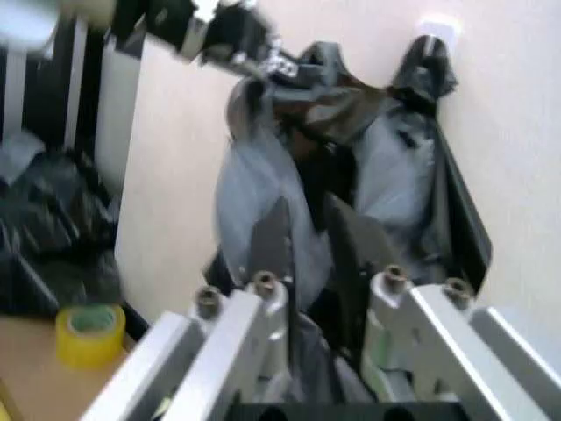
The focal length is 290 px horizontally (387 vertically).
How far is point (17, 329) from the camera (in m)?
0.562
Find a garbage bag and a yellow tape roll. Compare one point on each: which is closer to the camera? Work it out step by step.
Garbage bag: at (57, 218), depth ~ 72.2 cm
Yellow tape roll: at (88, 350), depth ~ 55.1 cm
Depths: 55.1 < 72.2
Answer: yellow tape roll
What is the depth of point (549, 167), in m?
0.336
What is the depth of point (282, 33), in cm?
49.7
